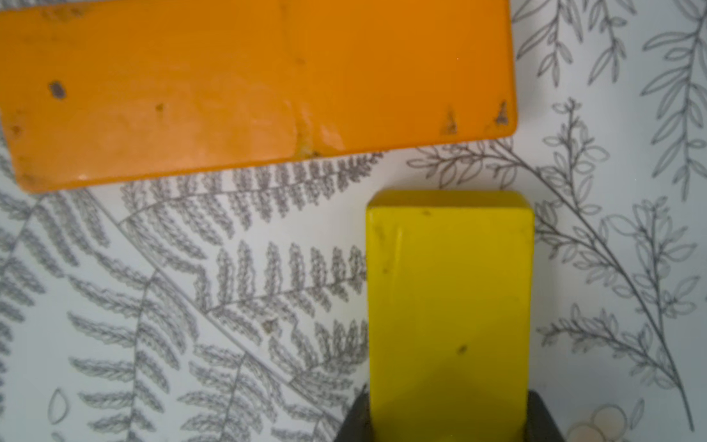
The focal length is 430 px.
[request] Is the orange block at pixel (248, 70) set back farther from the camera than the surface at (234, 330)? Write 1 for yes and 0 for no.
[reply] 0
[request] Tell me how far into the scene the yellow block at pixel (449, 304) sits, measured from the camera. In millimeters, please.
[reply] roughly 77 mm
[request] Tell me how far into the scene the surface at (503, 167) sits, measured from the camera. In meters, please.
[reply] roughly 0.08 m
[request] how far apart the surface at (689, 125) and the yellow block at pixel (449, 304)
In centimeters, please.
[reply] roughly 6 cm
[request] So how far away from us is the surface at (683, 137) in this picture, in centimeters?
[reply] roughly 7 cm
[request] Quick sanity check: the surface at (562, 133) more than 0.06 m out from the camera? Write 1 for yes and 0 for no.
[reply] 1
